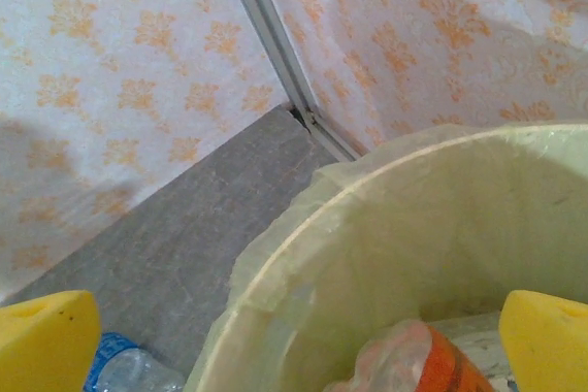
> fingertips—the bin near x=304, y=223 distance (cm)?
8.5
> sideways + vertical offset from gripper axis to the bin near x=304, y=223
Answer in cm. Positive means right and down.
[0.3, 3.2]
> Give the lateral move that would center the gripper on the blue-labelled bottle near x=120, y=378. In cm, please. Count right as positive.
-19.7
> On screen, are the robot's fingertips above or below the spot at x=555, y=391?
above
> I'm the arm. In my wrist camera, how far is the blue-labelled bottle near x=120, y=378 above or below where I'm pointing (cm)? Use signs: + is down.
33.8
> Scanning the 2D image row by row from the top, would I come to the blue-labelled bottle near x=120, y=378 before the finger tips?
no
